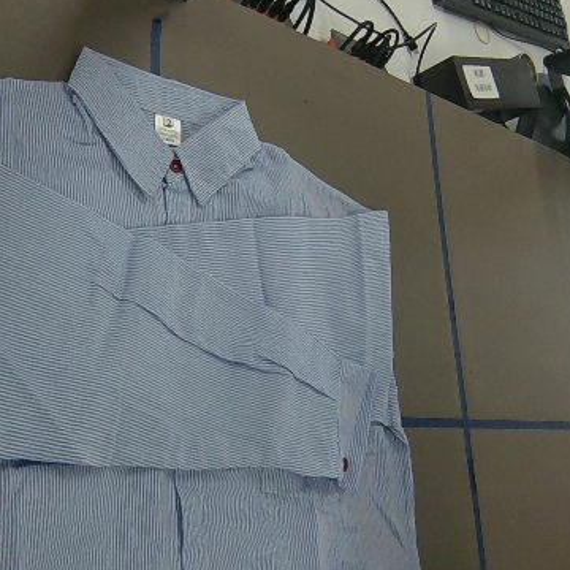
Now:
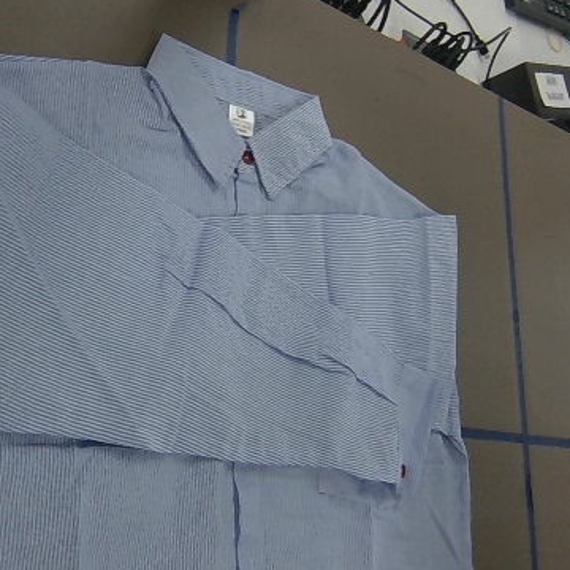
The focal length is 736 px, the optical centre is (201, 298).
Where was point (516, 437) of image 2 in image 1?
[457, 423]
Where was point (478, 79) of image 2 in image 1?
[408, 75]
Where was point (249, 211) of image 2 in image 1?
[179, 219]
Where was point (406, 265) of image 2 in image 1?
[340, 262]
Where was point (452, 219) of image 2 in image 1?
[383, 214]
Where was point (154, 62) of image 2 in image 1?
[75, 76]
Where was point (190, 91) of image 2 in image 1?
[113, 102]
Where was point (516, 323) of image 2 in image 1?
[452, 313]
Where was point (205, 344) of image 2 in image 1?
[139, 355]
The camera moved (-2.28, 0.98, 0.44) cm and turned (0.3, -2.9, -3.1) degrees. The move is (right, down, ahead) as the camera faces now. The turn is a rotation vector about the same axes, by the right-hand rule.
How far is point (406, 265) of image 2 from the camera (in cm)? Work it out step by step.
In image 1: (340, 262)
Lens distortion: small
Corrected for the turn = (340, 262) rotated by (-0.3, 2.9, 3.1) degrees = (381, 274)
Parallax in x = 381 − 406 = -25 px
Pixels from centre = 381 − 201 = 180 px
Depth = (focal length × move right − pixels from centre × move ahead) ÷ parallax = (736 × (-2.28) − 180 × 0.44) ÷ (-25) = (-1678.08 − 79.2) ÷ (-25) = -1757.28 ÷ (-25) = 70.3 cm
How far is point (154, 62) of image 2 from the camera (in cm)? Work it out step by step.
In image 1: (75, 76)
Lens distortion: small
Corrected for the turn = (75, 76) rotated by (-0.3, 2.9, 3.1) degrees = (125, 76)
Parallax in x = 125 − 154 = -29 px
Pixels from centre = 125 − 201 = -76 px
Depth = (focal length × move right − pixels from centre × move ahead) ÷ parallax = (736 × (-2.28) − (-76) × 0.44) ÷ (-29) = (-1678.08 − (-33.44)) ÷ (-29) = -1644.64 ÷ (-29) = 56.7 cm
